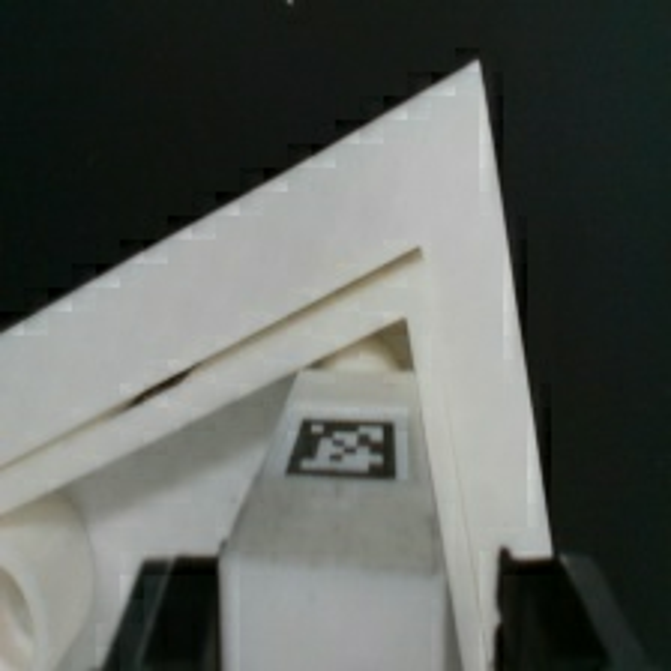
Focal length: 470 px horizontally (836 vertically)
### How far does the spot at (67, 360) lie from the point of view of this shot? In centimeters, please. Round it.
13

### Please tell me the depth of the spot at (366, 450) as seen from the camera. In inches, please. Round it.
3

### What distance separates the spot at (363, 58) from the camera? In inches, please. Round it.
6

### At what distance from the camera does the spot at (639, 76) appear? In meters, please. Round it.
0.13

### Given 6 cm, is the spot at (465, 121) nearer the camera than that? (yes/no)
no

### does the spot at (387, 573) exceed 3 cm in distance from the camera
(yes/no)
yes

